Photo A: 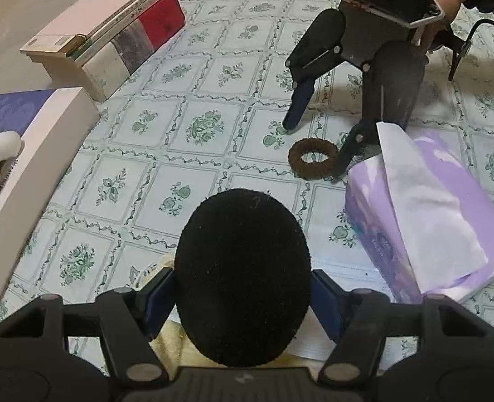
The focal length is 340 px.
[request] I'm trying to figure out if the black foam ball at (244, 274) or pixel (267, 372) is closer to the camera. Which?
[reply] pixel (267, 372)
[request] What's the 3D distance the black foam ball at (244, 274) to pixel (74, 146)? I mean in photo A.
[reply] 36.9 cm
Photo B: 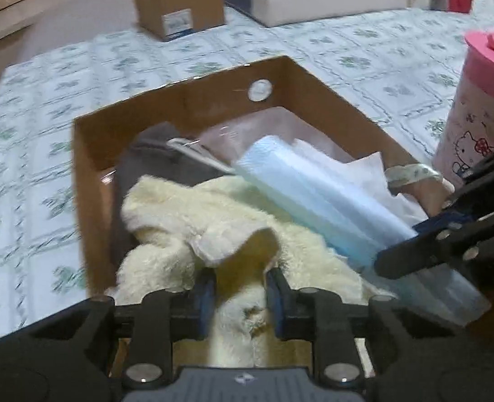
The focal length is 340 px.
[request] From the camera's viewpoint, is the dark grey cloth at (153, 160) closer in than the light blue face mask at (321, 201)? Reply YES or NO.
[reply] NO
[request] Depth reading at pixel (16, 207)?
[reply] 27.7 cm
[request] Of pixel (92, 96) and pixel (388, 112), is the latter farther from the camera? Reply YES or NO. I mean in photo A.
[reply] NO
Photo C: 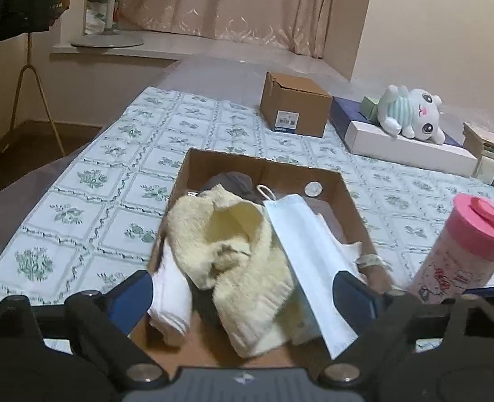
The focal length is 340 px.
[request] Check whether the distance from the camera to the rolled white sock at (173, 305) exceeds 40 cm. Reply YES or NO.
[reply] NO
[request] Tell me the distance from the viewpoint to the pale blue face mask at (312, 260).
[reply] 29.7 cm
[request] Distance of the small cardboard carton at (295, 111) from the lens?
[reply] 72.2 cm
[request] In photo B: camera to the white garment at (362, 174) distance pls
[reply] 21.6 cm
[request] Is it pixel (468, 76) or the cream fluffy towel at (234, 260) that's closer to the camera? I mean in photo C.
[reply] the cream fluffy towel at (234, 260)
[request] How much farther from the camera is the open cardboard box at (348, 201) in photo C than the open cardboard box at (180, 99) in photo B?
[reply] 12.5 cm
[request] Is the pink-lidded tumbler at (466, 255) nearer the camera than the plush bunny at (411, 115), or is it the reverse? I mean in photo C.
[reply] the pink-lidded tumbler
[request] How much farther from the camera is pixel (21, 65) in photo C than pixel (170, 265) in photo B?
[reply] 108.4 cm
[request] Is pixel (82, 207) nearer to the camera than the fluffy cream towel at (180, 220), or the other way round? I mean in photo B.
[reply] the fluffy cream towel at (180, 220)
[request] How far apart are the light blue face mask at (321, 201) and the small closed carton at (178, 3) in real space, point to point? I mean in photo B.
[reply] 48.5 cm
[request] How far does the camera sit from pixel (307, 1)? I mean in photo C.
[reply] 188.8 cm
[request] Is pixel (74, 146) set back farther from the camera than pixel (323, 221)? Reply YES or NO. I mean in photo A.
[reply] YES
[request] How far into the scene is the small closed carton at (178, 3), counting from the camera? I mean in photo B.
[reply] 49.4 cm
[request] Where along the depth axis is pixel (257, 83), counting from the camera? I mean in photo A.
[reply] 41.6 cm
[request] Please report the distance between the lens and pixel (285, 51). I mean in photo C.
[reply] 205.2 cm
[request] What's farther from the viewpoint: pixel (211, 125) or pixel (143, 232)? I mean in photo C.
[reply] pixel (211, 125)
